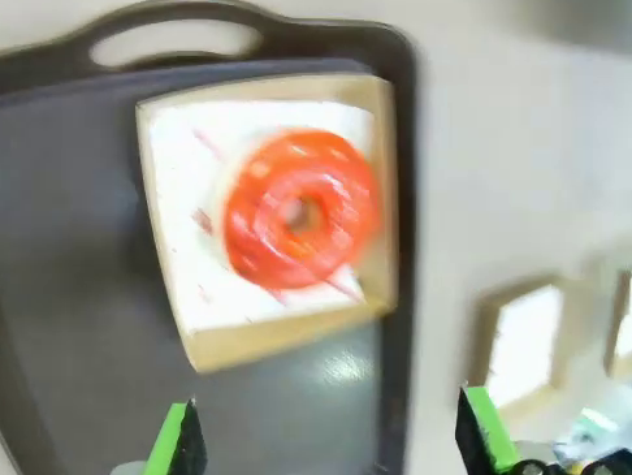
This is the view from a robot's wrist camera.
<question>In this image, is the surface at [31, 120] over 370 mm away from the camera? Answer yes or no.</question>
<answer>No.</answer>
<question>I need to know: is the surface at [333, 319] nearer the camera than the surface at [265, 258] is? Answer yes or no.</question>
<answer>No.</answer>
<question>Any idea how far the surface at [581, 453] is from the surface at [289, 217]?</question>
<answer>1029 mm.</answer>
